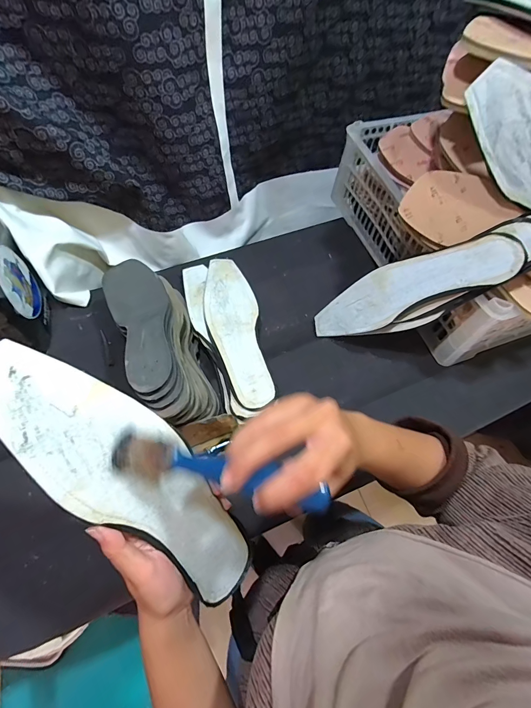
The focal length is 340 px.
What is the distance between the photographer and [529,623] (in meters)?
0.19

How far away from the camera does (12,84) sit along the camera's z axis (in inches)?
18.57

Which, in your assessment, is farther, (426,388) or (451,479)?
(426,388)

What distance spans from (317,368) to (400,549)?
30.5 centimetres

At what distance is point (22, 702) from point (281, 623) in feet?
1.98

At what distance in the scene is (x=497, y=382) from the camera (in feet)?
1.82

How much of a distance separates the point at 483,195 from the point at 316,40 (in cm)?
44.9

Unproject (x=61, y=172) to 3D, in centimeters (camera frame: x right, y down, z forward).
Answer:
(-30.5, -27.2, 50.9)

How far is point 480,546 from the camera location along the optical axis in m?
0.24

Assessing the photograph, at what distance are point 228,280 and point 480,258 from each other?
37.5 centimetres

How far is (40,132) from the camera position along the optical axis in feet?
1.46

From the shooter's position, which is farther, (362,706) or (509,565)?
(509,565)

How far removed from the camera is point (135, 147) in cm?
60.2

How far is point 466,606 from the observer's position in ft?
0.68

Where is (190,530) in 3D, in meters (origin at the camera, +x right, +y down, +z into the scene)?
(-0.066, 0.155, 0.299)

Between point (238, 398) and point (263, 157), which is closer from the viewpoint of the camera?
point (238, 398)

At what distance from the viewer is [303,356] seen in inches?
21.91

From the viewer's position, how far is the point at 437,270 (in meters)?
0.46

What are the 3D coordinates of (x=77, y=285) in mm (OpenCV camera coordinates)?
(-337, -122, 607)

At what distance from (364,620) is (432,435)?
203mm

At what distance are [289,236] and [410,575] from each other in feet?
1.90

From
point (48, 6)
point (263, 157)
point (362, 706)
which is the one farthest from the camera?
point (263, 157)

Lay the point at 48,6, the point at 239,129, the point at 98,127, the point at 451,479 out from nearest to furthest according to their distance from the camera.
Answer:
the point at 451,479
the point at 48,6
the point at 98,127
the point at 239,129
